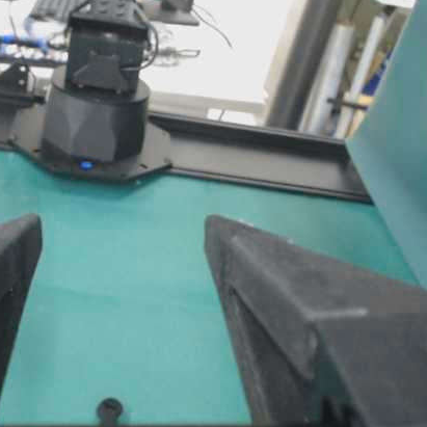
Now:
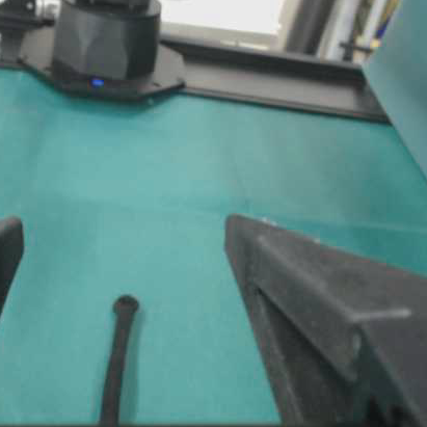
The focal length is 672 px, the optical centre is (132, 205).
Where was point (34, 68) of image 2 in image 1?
[25, 149]
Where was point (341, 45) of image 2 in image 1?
[329, 100]
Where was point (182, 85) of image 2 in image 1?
[169, 166]
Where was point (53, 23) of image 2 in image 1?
[44, 102]
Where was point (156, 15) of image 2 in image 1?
[144, 99]
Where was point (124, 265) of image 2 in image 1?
[108, 363]
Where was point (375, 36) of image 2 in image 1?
[363, 92]
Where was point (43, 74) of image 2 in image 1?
[33, 156]
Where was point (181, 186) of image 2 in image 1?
[166, 275]
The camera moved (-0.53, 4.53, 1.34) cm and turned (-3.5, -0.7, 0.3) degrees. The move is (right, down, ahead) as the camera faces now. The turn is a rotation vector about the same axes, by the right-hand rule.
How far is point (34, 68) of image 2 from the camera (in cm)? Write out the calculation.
In image 1: (25, 149)
Lens distortion: small
Corrected for the turn = (25, 149) rotated by (3.5, 0.7, -0.3) degrees = (32, 108)
Parallax in y = 108 - 68 = 40 px
Pixels from centre = 108 - 205 = -97 px
Depth = (focal length * move down - pixels from centre * move ahead) / parallax = (672 * 4.53 - (-97) * 1.34) / 40 = (3044.16 - (-129.98)) / 40 = 3174.14 / 40 = 79.4 cm
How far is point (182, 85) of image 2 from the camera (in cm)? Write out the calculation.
In image 1: (169, 166)
Lens distortion: small
Corrected for the turn = (169, 166) rotated by (3.5, 0.7, -0.3) degrees = (177, 124)
Parallax in y = 124 - 85 = 39 px
Pixels from centre = 124 - 205 = -81 px
Depth = (focal length * move down - pixels from centre * move ahead) / parallax = (672 * 4.53 - (-81) * 1.34) / 39 = (3044.16 - (-108.54)) / 39 = 3152.7 / 39 = 80.8 cm
